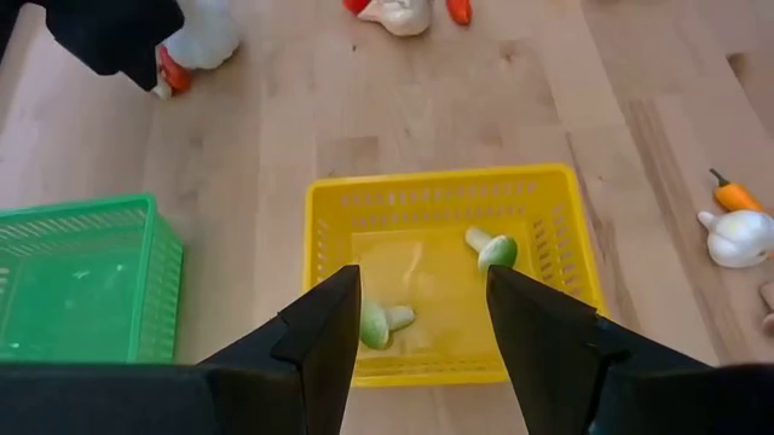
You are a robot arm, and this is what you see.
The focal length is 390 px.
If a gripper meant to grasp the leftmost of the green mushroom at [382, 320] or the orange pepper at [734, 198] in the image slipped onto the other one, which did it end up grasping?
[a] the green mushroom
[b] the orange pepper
b

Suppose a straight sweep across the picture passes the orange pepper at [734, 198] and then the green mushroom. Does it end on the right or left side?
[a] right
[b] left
b

